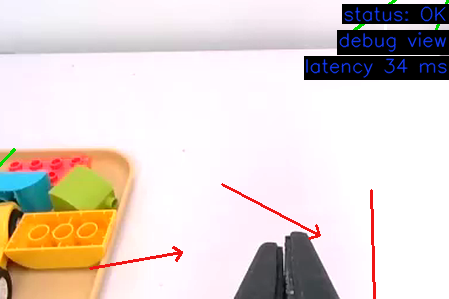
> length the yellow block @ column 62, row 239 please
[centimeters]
6.5
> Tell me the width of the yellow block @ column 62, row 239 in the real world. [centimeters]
3.7
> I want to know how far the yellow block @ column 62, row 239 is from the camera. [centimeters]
29.5
